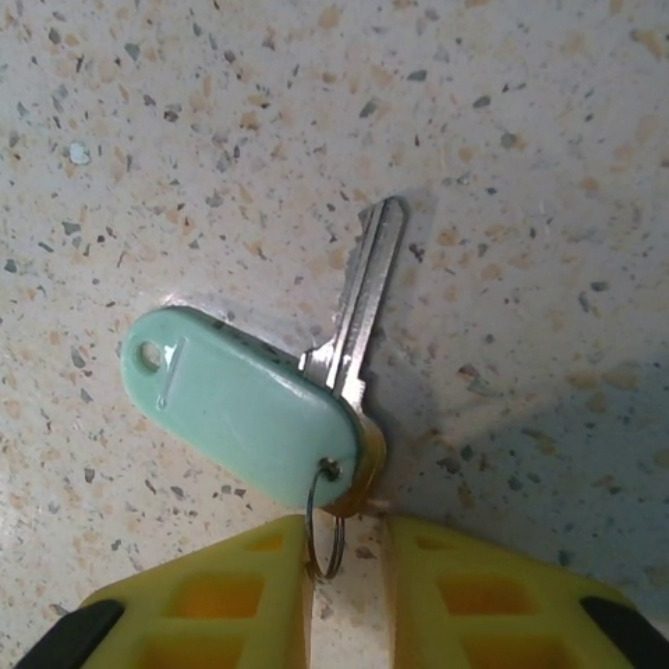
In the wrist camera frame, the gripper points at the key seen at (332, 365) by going up.
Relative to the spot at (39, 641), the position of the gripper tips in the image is higher.
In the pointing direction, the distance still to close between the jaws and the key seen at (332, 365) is 1.1 cm.
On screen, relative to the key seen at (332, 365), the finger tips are lower.
